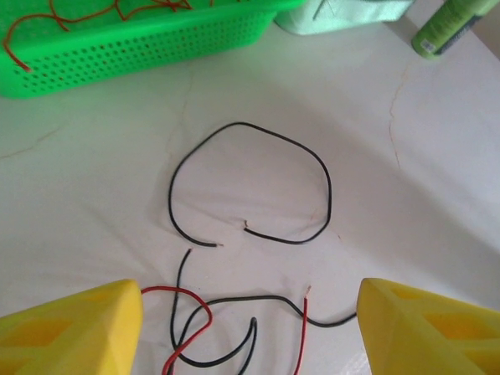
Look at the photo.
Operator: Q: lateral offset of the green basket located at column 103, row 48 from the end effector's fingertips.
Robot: Around 12.1 cm left.
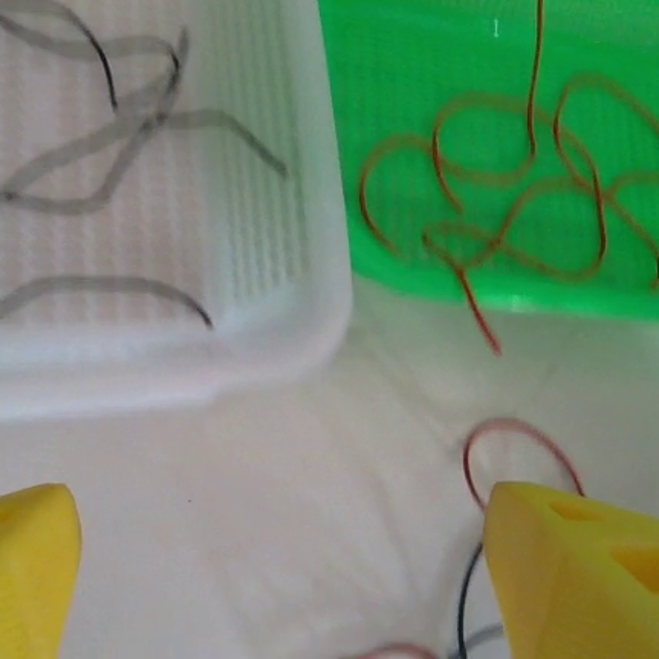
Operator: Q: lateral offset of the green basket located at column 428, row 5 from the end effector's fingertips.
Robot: Around 10.6 cm right.
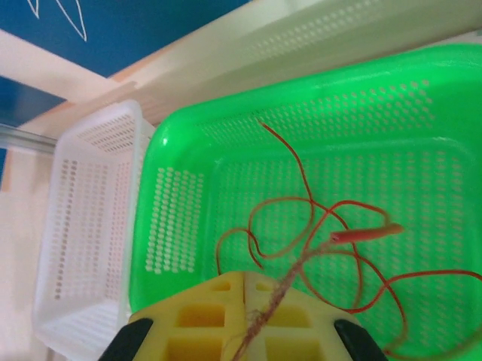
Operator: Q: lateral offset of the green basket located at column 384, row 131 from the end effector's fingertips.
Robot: Around 13.4 cm right.
